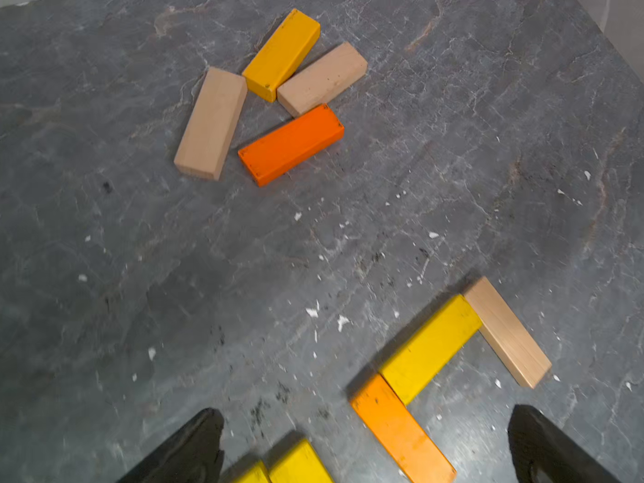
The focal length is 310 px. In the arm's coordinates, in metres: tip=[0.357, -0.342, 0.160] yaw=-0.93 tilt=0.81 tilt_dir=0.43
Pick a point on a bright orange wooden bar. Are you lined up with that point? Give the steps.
Bright orange wooden bar: pixel (291, 144)
Where the gripper would land if lowered straight down: (326, 390)
Offset right in the image ≈ -0.036 m
Offset up in the image ≈ 0.182 m
Image right, in the arm's axes = (cos(yaw), sin(yaw)) = (cos(-0.93), sin(-0.93)) = (0.598, -0.802)
Image up, in the arm's axes = (-sin(yaw), cos(yaw)) = (0.802, 0.598)
Move = offset right * image right + offset up * image up = -0.036 * (0.598, -0.802) + 0.182 * (0.802, 0.598) = (0.124, 0.138) m
Goal = tip + move = (0.357, -0.342) + (0.124, 0.138) = (0.481, -0.204) m
Distance to move = sqrt(0.124^2 + 0.138^2) = 0.186 m
Lined up (within 0.02 m)? 0.186 >= 0.02, so no
